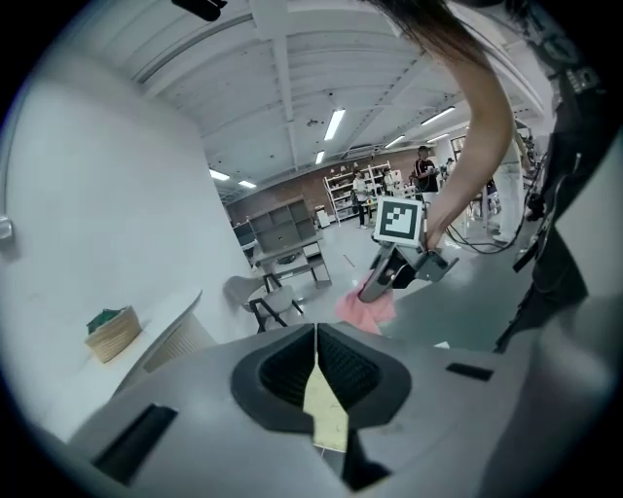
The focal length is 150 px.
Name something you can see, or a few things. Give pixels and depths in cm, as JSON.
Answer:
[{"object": "dangling cloth", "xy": [368, 306], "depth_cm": 26.0}]

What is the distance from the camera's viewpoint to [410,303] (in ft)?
3.204

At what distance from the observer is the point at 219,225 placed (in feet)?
5.055

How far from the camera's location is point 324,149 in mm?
4195

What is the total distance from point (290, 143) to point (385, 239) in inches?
161.00

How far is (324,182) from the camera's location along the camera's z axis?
4.675 m

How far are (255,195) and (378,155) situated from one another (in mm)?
4702

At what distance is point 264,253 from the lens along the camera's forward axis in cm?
221.5

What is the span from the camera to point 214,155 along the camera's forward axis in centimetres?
237.9

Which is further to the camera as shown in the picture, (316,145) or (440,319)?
(316,145)

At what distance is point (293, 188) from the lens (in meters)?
4.702

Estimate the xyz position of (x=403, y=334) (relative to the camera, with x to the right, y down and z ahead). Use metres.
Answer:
(0.598, 0.542, 0.790)

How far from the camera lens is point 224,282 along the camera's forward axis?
1.314 metres

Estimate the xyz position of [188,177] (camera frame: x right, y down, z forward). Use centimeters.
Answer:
(-124.4, -74.5, 113.6)

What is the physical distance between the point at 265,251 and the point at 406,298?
6.434 feet

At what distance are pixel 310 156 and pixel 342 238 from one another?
9.903 feet

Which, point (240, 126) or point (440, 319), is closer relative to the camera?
point (440, 319)
